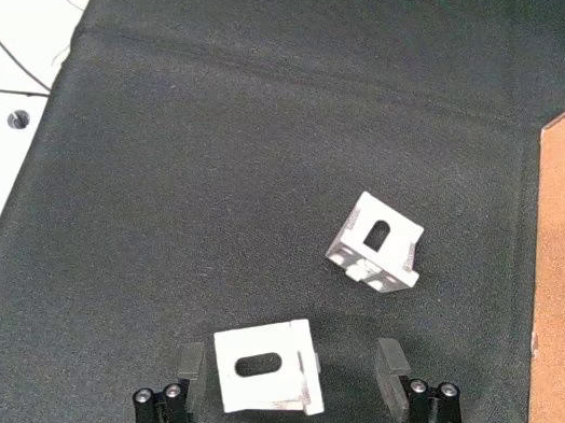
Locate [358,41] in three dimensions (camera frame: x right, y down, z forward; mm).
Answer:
(45, -100, 252)

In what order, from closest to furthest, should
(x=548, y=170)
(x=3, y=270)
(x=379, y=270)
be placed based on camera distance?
(x=379, y=270) < (x=3, y=270) < (x=548, y=170)

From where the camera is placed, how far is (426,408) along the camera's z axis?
13.0 centimetres

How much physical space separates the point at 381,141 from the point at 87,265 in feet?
0.550

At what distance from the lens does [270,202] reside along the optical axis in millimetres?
222

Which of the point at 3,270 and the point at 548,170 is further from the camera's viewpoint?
the point at 548,170

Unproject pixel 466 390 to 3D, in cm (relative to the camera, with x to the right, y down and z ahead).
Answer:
(8.8, 8.6, 20.8)

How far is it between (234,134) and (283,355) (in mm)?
117

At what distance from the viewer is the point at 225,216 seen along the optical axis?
219 mm

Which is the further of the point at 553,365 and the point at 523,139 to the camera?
the point at 523,139

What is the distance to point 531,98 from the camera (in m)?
0.252

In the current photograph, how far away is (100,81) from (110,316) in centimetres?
13.0

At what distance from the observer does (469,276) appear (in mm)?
222

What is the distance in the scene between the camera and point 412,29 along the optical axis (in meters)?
0.258

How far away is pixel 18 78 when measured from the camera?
1076 mm

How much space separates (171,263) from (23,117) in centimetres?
69.1

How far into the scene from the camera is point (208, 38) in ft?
0.802

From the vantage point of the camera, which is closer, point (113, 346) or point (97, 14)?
point (113, 346)

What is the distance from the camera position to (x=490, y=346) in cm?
21.4

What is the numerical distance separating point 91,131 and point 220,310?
0.119 metres

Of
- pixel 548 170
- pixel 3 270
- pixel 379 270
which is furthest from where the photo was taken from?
pixel 548 170

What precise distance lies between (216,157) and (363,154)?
0.080m

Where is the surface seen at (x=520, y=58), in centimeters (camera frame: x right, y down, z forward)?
(14.1, -9.1, 25.9)
